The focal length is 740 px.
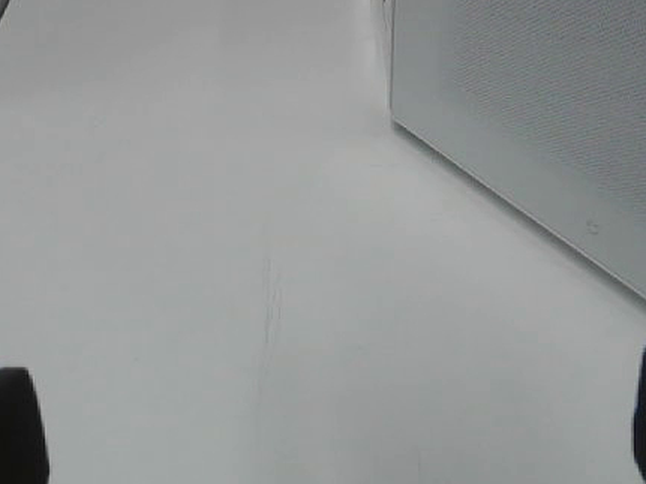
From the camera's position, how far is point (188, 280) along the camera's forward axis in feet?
1.544

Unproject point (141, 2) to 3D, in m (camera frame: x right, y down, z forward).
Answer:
(-0.168, -0.223, 0.692)

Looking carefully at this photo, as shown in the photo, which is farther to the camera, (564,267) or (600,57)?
(564,267)

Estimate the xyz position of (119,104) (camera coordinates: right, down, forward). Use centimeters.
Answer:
(-16.2, -11.0, 59.3)

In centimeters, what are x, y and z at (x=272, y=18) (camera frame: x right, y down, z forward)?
(-4.5, -20.0, 65.9)

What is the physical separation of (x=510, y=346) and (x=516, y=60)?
163mm

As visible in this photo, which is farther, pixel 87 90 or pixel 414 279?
pixel 87 90

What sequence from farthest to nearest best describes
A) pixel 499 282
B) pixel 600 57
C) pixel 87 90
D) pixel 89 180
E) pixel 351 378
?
pixel 87 90 > pixel 89 180 > pixel 499 282 > pixel 351 378 > pixel 600 57

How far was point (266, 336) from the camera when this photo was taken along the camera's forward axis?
0.439 m

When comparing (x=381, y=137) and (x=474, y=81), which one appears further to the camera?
(x=381, y=137)

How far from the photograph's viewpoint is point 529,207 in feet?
1.560

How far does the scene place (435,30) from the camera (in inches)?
18.16

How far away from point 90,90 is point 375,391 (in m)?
0.359

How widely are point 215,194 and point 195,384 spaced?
15.1 centimetres

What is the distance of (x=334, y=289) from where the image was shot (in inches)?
18.00

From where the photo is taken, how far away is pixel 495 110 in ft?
1.479

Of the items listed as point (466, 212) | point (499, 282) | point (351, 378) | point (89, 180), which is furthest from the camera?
point (89, 180)

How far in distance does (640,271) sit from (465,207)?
11.9 centimetres

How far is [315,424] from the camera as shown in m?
0.399

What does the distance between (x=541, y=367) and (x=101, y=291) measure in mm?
270

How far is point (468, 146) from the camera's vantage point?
1.616 ft

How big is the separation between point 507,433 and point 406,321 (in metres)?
0.087

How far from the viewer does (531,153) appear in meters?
0.445
